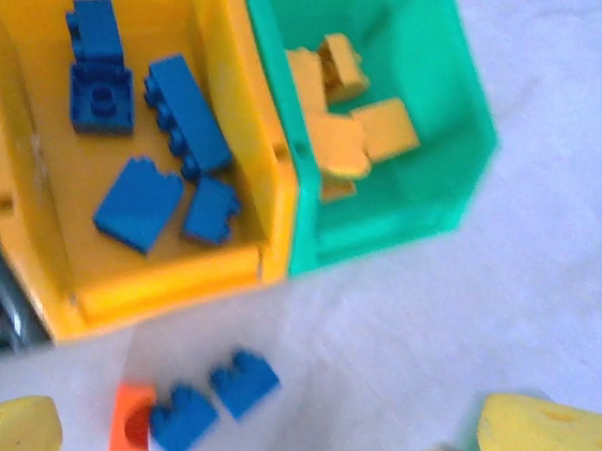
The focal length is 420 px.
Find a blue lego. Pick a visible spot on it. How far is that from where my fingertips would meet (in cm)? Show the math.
Where the fingertips would meet: pixel (268, 417), depth ≈ 9.3 cm
Blue lego: pixel (171, 90), depth ≈ 23.2 cm
Forward = object depth - fingertip depth = 23.2 - 9.3 = 13.9 cm
Right of the fingertips ≈ -5.2 cm
Down from the fingertips ≈ -12.8 cm
Distance = √(forward² + right² + down²) = √(13.9² + (-5.2)² + (-12.8)²) = 19.6 cm
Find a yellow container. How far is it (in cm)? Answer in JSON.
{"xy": [48, 176], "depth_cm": 23.1}
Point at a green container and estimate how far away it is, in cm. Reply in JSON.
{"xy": [410, 43], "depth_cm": 25.7}
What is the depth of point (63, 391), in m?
0.228
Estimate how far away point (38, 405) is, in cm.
8.6
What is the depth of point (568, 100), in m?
0.354
